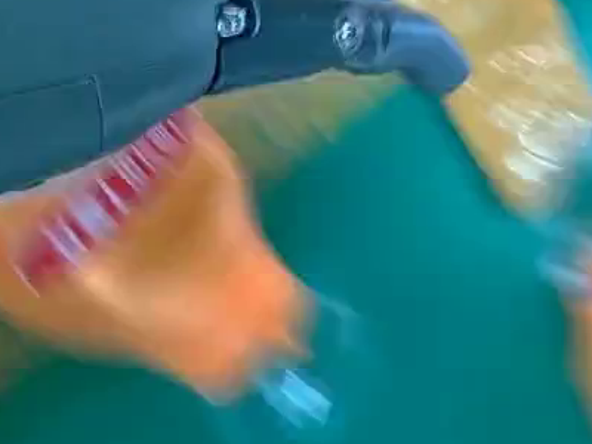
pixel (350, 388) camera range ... 11.3 inches
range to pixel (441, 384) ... 12.6 inches
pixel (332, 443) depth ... 10.9 inches
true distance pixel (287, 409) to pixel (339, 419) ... 1.1 inches
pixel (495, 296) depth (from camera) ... 13.8 inches
